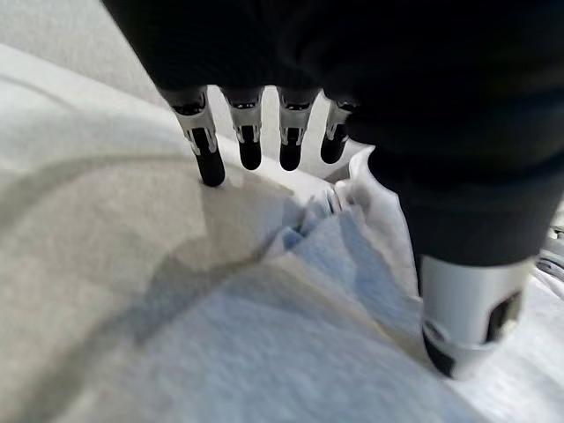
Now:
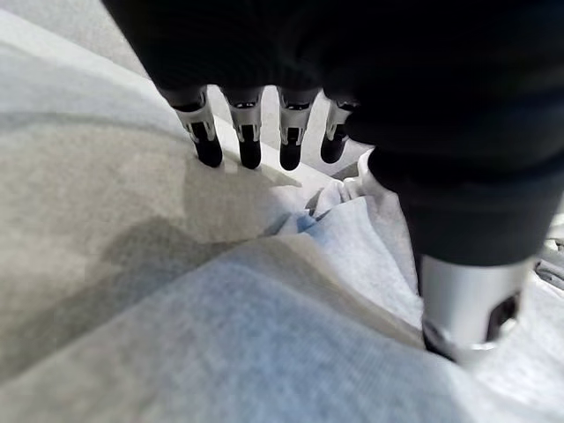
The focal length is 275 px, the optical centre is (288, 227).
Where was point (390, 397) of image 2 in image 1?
out of view
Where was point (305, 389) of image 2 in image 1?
out of view
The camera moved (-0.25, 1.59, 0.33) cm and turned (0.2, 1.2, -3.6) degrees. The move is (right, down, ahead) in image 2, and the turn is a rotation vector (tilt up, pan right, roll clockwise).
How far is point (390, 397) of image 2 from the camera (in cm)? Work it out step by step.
Same point in image 1: out of view, so can't triangulate
Depth by eye ≈ 6.9 cm
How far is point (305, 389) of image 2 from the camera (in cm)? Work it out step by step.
Same point in image 1: out of view, so can't triangulate
Depth by eye ≈ 6.1 cm
